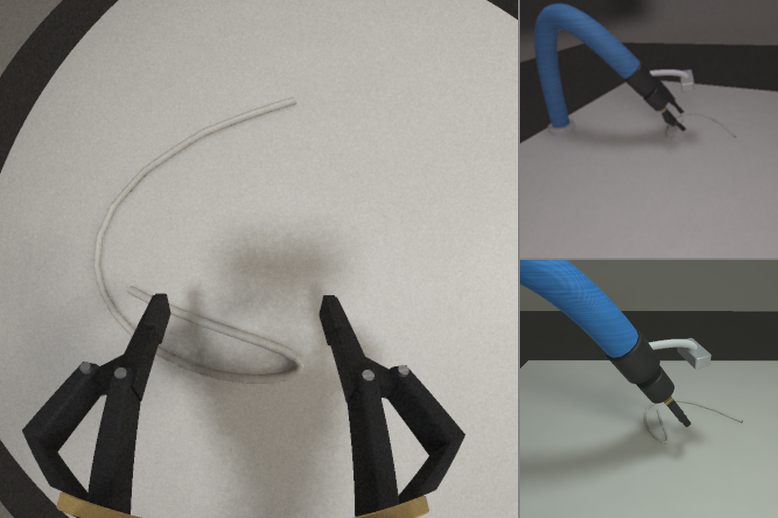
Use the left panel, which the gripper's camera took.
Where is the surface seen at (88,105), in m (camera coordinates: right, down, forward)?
(-0.194, -0.180, 0.223)

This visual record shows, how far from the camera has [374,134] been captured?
0.167m

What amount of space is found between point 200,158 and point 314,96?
0.104 meters

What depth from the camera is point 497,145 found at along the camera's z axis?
14.6 centimetres

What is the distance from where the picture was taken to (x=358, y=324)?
0.157 metres

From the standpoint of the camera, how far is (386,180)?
162 millimetres

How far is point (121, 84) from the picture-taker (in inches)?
8.53

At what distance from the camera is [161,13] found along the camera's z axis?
22.7 centimetres

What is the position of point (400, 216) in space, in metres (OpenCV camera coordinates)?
(0.096, -0.029, 0.159)

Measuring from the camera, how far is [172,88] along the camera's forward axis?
20.2cm

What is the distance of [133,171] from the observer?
0.198 meters

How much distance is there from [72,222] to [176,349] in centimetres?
15.9

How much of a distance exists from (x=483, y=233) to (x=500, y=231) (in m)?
0.021

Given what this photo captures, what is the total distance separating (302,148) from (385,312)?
0.125 meters

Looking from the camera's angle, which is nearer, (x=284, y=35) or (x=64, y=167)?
(x=284, y=35)

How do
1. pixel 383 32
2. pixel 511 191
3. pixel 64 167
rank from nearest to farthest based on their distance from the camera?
pixel 511 191 < pixel 383 32 < pixel 64 167

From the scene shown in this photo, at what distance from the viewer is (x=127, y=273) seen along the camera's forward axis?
0.619ft

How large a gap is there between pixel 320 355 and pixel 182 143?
183 mm

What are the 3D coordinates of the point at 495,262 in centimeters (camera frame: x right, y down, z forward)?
(17.9, 0.1, 14.2)

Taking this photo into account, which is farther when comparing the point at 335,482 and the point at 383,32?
the point at 383,32

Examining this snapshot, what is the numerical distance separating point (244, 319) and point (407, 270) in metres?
0.114

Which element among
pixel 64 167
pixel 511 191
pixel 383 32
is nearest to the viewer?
pixel 511 191
